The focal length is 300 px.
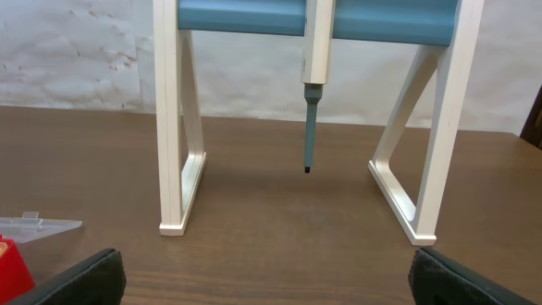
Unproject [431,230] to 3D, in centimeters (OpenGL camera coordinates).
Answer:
(18.1, -8.8, -34.1)

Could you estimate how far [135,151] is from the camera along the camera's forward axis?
48.6cm

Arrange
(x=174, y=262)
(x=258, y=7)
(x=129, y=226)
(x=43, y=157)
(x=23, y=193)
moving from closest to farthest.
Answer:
(x=258, y=7) < (x=174, y=262) < (x=129, y=226) < (x=23, y=193) < (x=43, y=157)

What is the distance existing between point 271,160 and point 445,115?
264 mm

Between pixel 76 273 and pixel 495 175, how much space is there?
0.59 meters

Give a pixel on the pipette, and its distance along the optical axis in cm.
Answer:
(314, 74), 27.3 cm

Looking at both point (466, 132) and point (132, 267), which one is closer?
point (132, 267)

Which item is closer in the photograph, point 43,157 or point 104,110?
point 43,157

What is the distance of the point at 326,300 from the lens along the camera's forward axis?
0.910ft

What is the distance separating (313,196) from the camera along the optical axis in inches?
16.43

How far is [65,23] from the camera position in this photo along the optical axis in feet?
1.77

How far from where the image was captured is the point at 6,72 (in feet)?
1.89

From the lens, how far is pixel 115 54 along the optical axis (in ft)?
1.86

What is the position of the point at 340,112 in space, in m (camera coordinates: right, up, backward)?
(0.146, 0.084, -0.636)

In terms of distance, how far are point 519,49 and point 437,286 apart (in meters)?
0.73

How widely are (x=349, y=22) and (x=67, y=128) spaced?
1.684 feet

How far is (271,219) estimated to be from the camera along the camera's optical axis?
0.37m

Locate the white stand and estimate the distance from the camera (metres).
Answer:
(170,129), 0.299 metres

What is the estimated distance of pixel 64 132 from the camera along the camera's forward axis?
0.52 metres
